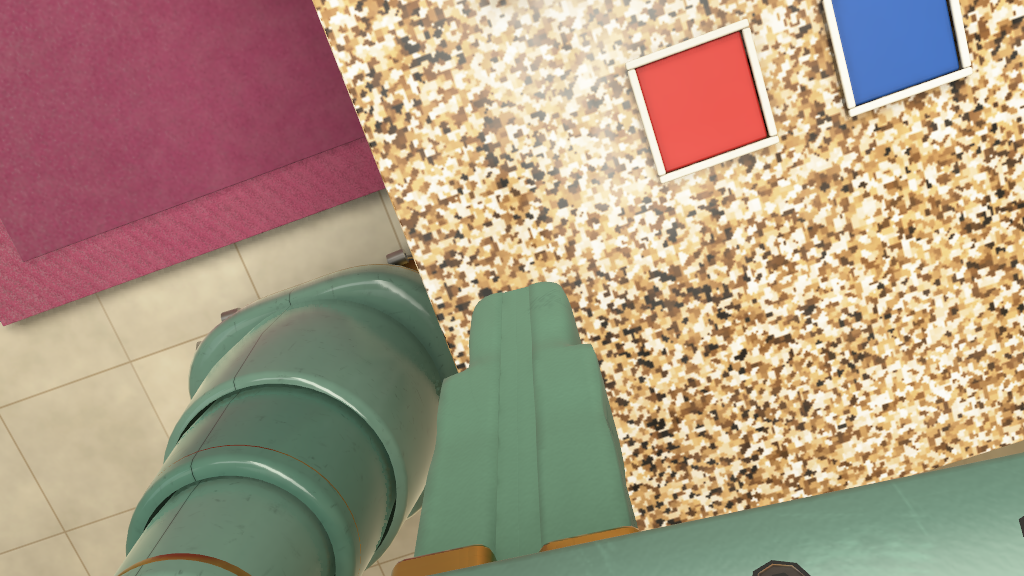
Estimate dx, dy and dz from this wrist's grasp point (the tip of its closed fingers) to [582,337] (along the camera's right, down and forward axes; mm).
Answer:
(43, 24, 300)

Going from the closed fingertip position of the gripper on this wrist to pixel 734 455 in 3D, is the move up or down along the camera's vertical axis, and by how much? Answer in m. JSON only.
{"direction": "down", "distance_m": 0.106}

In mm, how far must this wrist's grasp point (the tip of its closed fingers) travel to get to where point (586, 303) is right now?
298

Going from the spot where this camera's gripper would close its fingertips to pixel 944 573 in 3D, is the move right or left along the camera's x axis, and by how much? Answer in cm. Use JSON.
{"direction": "right", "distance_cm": 2.9}

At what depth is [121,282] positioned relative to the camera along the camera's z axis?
1.325 metres

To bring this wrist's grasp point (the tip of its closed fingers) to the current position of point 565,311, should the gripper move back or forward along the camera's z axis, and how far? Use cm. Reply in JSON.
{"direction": "back", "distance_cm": 1.8}

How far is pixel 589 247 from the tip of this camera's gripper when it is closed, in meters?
0.292

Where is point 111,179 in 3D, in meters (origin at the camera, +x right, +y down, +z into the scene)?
(-0.742, -0.201, 1.278)

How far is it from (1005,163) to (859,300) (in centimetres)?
12.0

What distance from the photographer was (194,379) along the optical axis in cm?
113.0

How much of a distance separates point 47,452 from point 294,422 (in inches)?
38.99

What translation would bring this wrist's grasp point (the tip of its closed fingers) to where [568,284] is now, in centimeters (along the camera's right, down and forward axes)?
(3.3, -1.1, 29.2)

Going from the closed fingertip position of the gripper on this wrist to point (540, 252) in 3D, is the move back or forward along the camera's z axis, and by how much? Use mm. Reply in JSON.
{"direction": "forward", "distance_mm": 287}

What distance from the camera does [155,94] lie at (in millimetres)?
1246

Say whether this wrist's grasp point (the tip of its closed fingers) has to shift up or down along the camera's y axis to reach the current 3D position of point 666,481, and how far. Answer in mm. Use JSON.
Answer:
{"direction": "down", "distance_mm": 125}

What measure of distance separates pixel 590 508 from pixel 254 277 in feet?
4.501

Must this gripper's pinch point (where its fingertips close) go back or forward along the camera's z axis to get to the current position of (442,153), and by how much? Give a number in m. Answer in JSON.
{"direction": "forward", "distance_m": 0.272}

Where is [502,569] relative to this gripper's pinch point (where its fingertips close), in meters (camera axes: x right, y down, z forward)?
(-0.004, 0.018, -0.088)

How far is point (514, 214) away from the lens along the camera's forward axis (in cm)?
43.4

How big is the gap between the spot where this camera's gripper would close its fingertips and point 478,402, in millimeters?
43
